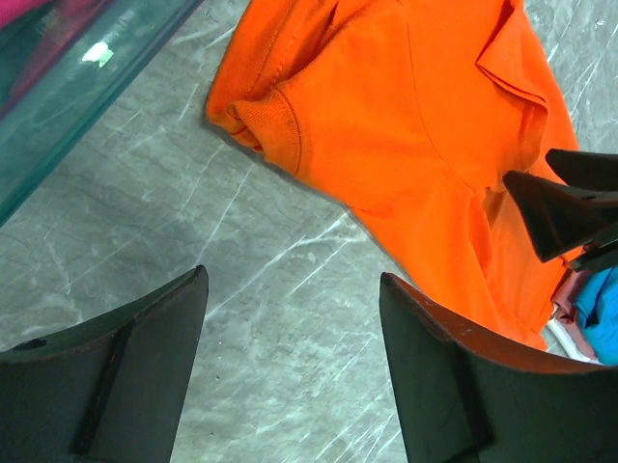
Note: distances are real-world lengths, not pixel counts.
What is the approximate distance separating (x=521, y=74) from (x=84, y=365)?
36.3cm

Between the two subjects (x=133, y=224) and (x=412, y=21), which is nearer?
(x=133, y=224)

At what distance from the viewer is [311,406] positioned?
307mm

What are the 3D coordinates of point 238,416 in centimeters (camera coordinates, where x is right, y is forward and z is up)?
(-4.9, 26.2, -12.7)

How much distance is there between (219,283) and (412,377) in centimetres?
14.4

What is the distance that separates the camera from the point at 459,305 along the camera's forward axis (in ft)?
1.250

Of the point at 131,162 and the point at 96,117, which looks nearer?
the point at 96,117

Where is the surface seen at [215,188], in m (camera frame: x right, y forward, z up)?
(-0.049, 0.203, 0.024)

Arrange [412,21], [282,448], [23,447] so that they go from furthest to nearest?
[282,448], [412,21], [23,447]

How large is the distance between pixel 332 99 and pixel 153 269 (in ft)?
0.426

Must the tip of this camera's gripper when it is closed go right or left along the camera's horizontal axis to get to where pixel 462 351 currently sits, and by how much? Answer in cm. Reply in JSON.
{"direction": "right", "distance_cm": 3.6}

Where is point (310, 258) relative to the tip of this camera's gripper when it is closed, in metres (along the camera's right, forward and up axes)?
(0.008, 0.109, 0.001)

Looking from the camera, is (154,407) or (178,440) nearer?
(154,407)

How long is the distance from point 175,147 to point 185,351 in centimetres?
10.3

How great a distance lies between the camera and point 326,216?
10.06 inches

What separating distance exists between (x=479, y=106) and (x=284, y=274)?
0.660ft

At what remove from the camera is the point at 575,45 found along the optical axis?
15.36 inches

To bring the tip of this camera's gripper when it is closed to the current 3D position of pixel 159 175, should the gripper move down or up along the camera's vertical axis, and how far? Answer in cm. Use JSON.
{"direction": "up", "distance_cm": 4.6}

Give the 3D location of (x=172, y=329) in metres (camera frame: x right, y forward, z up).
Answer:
(-0.040, 0.112, -0.028)

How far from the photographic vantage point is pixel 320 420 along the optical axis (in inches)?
12.59

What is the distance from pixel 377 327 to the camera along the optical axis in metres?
0.328

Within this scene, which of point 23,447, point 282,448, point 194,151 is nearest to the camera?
point 23,447

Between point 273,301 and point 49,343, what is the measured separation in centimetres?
17.8

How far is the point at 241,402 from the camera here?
261mm

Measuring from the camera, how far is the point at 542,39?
34.7cm

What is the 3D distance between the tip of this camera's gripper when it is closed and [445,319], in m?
0.068

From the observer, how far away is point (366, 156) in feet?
0.781
